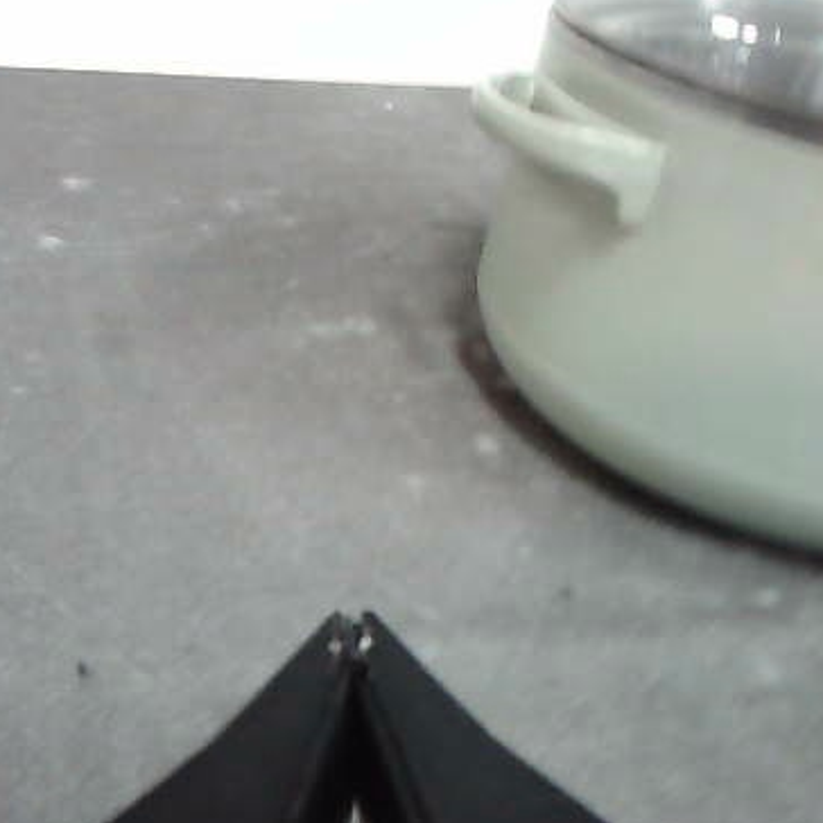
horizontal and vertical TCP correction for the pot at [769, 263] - Right 11.6 cm / up 1.7 cm.
